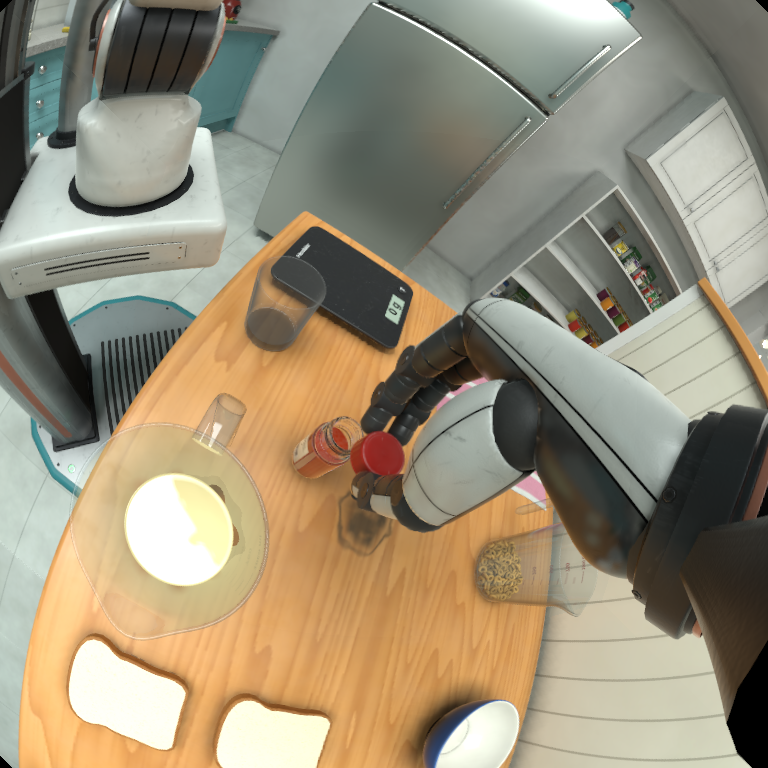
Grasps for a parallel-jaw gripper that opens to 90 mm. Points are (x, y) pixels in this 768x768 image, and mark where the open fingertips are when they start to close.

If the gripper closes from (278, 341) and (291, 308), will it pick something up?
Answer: Yes

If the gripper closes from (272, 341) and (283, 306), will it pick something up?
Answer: Yes

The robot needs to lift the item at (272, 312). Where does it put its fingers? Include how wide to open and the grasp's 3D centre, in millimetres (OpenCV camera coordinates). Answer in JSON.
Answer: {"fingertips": [[238, 296], [307, 335]], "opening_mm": 89, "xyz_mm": [-121, -74, 330]}

